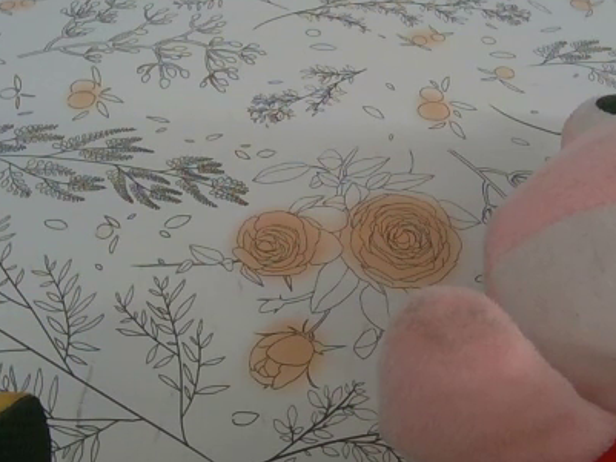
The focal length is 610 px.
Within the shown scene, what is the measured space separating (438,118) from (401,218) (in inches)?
2.14

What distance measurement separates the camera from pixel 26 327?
181mm

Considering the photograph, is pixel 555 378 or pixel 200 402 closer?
pixel 555 378

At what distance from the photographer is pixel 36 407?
0.311ft

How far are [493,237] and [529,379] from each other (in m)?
0.04

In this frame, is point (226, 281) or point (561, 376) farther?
point (226, 281)

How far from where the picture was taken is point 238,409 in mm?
168

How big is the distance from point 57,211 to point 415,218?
0.400 feet

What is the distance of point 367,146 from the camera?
228 mm

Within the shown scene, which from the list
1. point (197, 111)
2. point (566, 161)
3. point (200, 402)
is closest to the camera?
point (566, 161)

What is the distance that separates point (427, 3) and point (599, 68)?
0.279 ft

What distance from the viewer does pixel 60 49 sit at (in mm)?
258

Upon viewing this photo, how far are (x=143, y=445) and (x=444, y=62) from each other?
193 mm

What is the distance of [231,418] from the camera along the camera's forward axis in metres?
0.17

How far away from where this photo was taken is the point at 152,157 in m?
0.22

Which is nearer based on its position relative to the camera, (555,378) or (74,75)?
(555,378)

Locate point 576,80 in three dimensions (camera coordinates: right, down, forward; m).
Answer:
(0.117, -0.065, 0.255)

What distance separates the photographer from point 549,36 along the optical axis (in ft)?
0.90

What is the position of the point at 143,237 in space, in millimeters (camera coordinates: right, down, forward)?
(-54, 2, 201)

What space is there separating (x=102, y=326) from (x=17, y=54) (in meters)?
0.14

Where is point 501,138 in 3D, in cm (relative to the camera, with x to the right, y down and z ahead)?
(7.6, -3.6, 23.2)

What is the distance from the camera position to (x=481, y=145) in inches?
9.05

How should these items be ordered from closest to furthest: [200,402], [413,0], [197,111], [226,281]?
1. [200,402]
2. [226,281]
3. [197,111]
4. [413,0]
